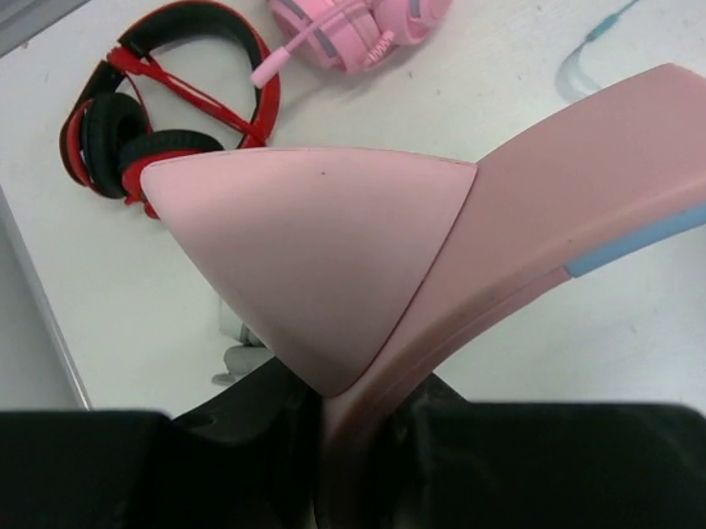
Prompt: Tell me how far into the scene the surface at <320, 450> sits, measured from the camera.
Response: 8.6 cm

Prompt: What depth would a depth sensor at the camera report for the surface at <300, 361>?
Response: 9.0 cm

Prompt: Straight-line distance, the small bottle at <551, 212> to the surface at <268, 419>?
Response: I'd need a view that shows the small bottle, and this one doesn't.

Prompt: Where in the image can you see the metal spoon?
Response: I'd need a view that shows the metal spoon, and this one doesn't.

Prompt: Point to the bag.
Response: I'd need a view that shows the bag, and this one doesn't.

